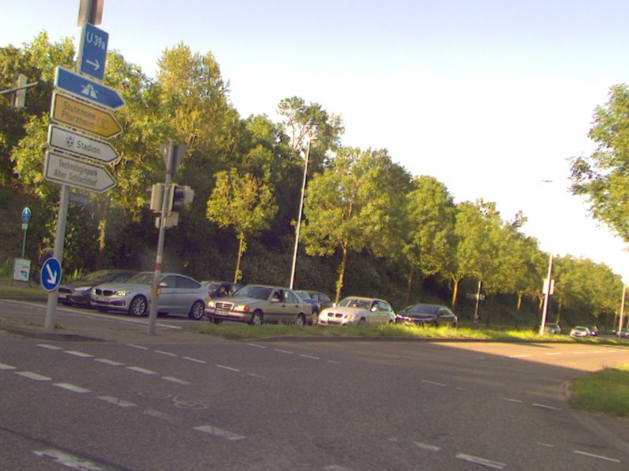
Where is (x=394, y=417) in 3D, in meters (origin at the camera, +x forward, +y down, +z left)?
(9.26, 2.32, -1.04)

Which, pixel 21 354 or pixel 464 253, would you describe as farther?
pixel 464 253

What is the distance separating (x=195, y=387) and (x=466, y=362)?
12294 millimetres

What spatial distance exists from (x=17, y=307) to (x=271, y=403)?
1423cm

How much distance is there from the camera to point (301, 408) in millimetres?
8853

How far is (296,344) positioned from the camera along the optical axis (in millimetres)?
17719

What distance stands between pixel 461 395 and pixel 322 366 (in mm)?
2708

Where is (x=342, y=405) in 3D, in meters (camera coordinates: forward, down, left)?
(9.58, 2.25, -0.37)

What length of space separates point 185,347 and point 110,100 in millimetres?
4854

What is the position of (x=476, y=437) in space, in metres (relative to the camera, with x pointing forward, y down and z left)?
(8.63, 2.37, -1.96)

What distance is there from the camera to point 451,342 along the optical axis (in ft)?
95.2

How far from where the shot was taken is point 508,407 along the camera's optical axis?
11924 millimetres

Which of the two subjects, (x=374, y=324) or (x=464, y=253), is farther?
(x=464, y=253)

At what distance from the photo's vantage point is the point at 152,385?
8.67 metres

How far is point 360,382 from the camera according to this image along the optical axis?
1232 centimetres

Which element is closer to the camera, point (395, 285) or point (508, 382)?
point (508, 382)

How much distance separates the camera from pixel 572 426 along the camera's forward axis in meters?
10.9

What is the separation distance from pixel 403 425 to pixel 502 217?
241 ft

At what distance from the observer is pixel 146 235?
44.8m

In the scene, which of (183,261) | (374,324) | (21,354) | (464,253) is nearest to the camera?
(21,354)

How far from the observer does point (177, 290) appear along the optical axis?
917 inches

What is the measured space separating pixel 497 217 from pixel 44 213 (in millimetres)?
54667

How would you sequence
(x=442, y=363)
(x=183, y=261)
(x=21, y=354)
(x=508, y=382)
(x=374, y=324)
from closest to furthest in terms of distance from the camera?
(x=21, y=354) → (x=508, y=382) → (x=442, y=363) → (x=374, y=324) → (x=183, y=261)
